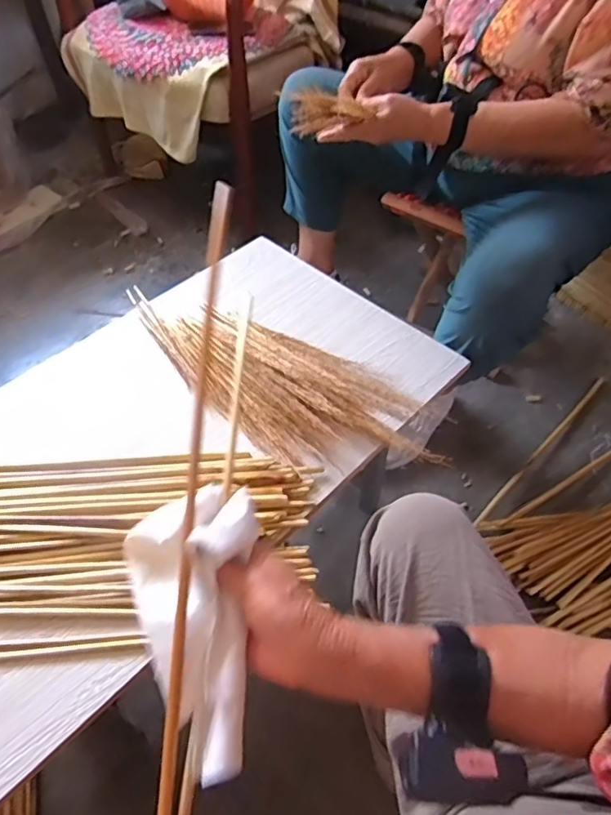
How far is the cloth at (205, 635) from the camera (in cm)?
38.5
